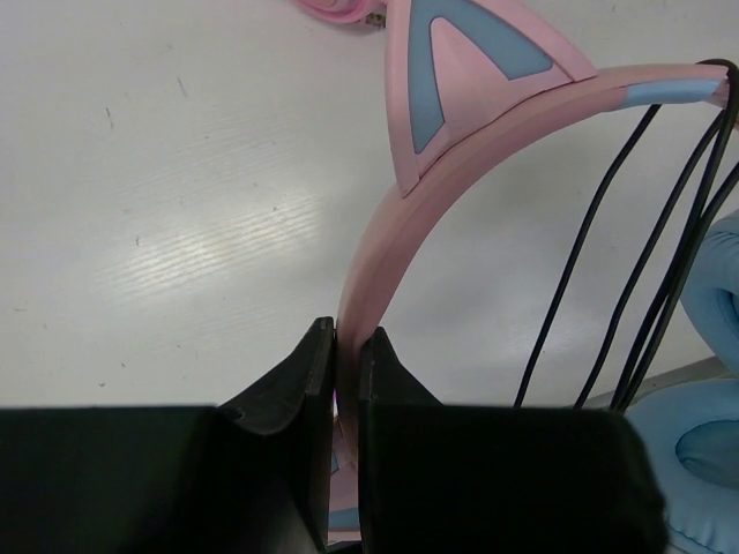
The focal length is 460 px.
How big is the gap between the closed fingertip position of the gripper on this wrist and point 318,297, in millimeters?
257

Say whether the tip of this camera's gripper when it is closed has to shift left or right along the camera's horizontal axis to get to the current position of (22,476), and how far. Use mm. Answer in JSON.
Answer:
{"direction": "left", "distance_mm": 18}

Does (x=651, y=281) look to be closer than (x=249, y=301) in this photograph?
No

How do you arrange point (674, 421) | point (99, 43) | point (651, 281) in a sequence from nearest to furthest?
point (674, 421)
point (99, 43)
point (651, 281)

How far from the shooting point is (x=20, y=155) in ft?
1.202

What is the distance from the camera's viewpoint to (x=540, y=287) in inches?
16.57

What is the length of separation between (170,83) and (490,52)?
348 millimetres

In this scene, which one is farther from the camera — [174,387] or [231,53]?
[174,387]

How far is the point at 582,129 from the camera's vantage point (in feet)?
1.328

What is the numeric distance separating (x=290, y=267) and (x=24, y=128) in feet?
0.790

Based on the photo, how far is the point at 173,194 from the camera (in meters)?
0.381

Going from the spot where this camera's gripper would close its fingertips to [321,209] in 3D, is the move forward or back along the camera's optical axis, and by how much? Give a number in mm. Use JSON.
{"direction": "forward", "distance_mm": 245}

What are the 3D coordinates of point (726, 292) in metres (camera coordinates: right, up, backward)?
(0.122, -0.004, -0.153)

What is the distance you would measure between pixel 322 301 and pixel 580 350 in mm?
250

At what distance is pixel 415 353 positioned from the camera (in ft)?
1.374

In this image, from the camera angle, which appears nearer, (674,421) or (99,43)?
(674,421)

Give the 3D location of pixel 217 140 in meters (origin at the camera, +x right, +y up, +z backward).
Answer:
(-0.127, 0.118, -0.379)

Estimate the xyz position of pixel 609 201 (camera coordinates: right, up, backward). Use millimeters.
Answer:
(221, 74, -415)

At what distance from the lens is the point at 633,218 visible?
420mm

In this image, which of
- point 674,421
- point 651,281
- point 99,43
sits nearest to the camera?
point 674,421

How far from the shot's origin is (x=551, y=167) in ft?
1.334

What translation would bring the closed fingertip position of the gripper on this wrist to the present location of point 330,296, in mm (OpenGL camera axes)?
(-28, 3, -255)

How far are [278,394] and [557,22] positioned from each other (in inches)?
17.00

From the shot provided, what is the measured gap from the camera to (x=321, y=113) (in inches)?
15.09

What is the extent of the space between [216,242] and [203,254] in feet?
0.049

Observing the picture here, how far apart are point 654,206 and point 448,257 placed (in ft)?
0.660

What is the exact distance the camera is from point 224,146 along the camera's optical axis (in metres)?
0.380
